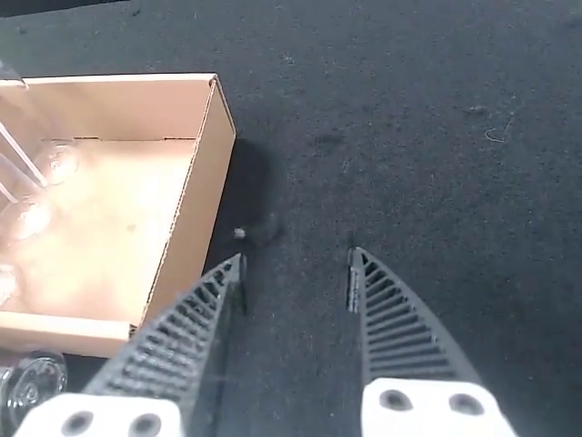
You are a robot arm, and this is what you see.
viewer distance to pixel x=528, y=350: 20.0 centimetres
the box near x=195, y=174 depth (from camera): 22.9 centimetres
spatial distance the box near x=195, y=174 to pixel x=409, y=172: 13.5 centimetres
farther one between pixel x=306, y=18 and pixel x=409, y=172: pixel x=306, y=18
